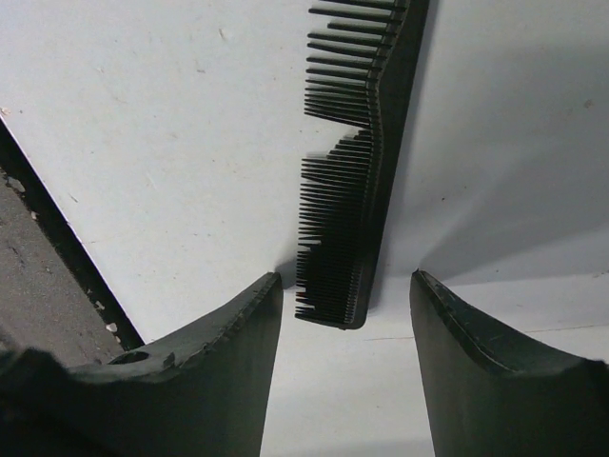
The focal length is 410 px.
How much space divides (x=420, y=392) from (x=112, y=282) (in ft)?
0.47

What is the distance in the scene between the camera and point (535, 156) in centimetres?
11.4

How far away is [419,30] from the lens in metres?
0.10

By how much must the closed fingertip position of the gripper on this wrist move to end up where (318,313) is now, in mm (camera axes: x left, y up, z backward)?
(9, -15, -9)

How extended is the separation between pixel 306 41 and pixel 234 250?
74 mm

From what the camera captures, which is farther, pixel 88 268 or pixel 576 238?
pixel 88 268

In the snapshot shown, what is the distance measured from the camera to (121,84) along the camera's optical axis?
0.12m

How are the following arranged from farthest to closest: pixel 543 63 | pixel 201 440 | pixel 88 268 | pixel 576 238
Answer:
pixel 88 268, pixel 576 238, pixel 543 63, pixel 201 440

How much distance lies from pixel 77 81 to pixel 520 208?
0.440ft

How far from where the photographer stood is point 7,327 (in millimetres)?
177

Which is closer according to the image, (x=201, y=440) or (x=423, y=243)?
(x=201, y=440)

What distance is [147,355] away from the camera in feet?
0.25

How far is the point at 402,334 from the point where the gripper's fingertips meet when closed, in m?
0.04

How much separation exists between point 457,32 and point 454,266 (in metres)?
0.08

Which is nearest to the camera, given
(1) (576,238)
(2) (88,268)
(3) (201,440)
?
(3) (201,440)

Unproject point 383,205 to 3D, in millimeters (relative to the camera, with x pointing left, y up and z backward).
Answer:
(-25, 7, -128)

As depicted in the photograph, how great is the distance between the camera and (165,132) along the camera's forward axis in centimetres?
12.2

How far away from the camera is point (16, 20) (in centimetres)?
10.8

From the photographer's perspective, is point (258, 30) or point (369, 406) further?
point (369, 406)

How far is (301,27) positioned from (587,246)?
0.12m

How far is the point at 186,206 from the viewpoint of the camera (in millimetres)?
137

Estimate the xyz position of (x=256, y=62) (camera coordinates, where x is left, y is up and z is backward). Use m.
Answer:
(0.012, 0.043, -0.107)

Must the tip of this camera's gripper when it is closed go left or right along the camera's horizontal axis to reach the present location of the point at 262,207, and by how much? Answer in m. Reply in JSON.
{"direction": "left", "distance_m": 0.028}

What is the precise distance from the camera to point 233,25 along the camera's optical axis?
0.10 metres

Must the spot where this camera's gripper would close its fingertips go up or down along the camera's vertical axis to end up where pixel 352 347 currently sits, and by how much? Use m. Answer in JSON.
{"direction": "down", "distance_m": 0.033}

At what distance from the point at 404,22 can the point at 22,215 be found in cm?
13.2

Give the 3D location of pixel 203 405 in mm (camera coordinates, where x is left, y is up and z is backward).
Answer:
(16, -29, -69)
